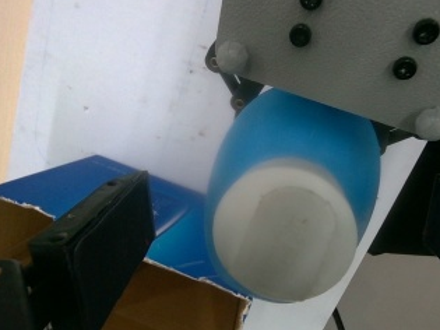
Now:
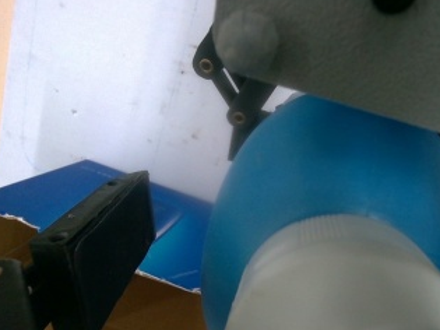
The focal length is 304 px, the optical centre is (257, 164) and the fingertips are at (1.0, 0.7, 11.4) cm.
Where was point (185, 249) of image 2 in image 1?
[192, 240]
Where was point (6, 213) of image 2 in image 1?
[23, 202]
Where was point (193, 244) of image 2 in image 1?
[200, 236]
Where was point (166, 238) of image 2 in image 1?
[175, 229]
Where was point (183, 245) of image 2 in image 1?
[190, 237]
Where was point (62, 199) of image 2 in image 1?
[73, 191]
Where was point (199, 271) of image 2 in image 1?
[204, 262]
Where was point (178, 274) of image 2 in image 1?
[185, 263]
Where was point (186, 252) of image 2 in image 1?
[193, 243]
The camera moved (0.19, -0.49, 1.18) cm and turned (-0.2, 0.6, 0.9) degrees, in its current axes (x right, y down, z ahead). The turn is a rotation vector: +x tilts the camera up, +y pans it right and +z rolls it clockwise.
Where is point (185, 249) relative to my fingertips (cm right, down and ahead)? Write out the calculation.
In image 1: (192, 240)
Lens distortion: small
With the camera's turn undone = (192, 240) rotated by (0.2, -0.6, -0.9) degrees = (190, 240)
Parallax in y = 240 - 249 = -9 px, too small to triangulate
Estimated depth ~ 28.0 cm
Right of the camera = (x - centre x) * depth / focal length = (185 - 257) * 28.0 / 304 = -6.6 cm
Down from the camera = (y - centre y) * depth / focal length = (249 - 164) * 28.0 / 304 = 7.8 cm
Offset = (right, down, depth) - fingertips = (-6.6, 7.8, 28.0) - (1.0, 0.7, 11.4) = (-7.6, 7.1, 16.6) cm
If I closed now, would that point be between the fingertips? no
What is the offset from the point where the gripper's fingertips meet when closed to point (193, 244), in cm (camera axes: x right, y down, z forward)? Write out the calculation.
In image 1: (200, 236)
Lens distortion: small
With the camera's turn undone = (200, 236) rotated by (0.2, -0.6, -0.9) degrees = (198, 236)
Parallax in y = 236 - 244 = -8 px, too small to triangulate
Estimated depth ~ 29.2 cm
Right of the camera = (x - centre x) * depth / focal length = (193 - 257) * 29.2 / 304 = -6.1 cm
Down from the camera = (y - centre y) * depth / focal length = (244 - 164) * 29.2 / 304 = 7.7 cm
Offset = (right, down, depth) - fingertips = (-6.1, 7.7, 29.2) - (1.0, 0.7, 11.4) = (-7.1, 7.0, 17.8) cm
If I closed now, would that point be between the fingertips? no
